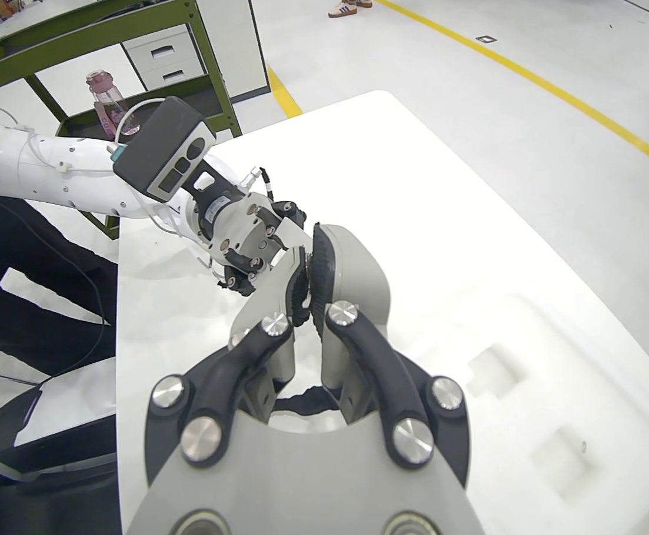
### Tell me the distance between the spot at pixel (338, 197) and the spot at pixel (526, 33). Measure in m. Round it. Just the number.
2.7

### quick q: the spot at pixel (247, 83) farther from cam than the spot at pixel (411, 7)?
no

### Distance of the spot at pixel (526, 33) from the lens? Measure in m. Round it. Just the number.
2.0

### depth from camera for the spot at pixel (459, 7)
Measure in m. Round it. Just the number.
2.3

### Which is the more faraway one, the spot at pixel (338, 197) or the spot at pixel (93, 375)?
spot at pixel (93, 375)

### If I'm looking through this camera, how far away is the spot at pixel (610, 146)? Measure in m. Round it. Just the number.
1.3

